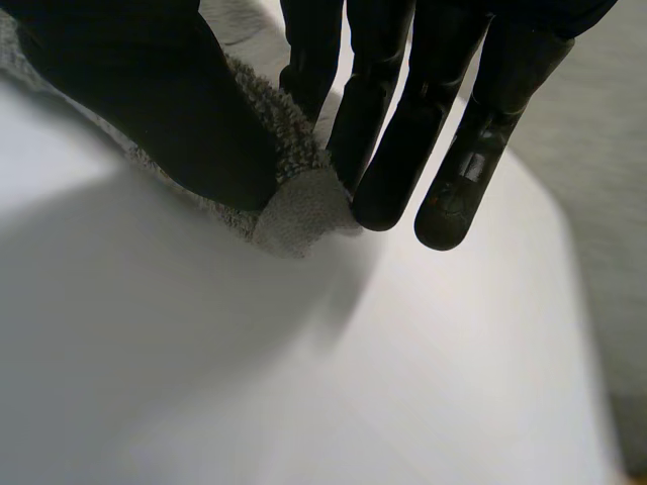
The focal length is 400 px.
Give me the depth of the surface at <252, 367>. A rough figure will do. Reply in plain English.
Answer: 169 mm, roughly.
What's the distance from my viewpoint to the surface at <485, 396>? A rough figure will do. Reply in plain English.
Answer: The camera is 263 mm from the surface at <485, 396>.
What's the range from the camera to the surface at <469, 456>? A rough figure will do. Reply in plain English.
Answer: The depth is 232 mm.
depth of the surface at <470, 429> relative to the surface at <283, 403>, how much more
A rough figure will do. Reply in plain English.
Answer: About 71 mm further away.
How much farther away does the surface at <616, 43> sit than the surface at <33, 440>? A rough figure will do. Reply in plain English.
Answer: by 369 mm
